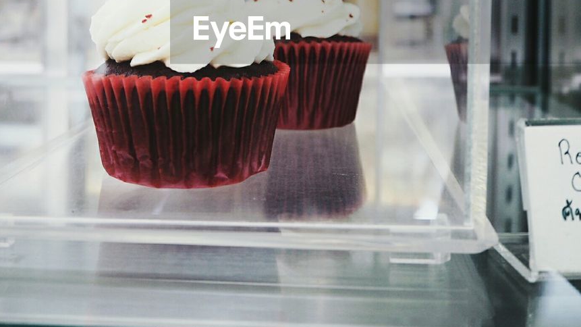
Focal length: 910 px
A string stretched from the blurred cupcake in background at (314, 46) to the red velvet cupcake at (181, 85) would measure 105 mm.
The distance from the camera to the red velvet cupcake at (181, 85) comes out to 313 mm.
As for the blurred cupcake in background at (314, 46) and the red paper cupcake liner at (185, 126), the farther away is the blurred cupcake in background.
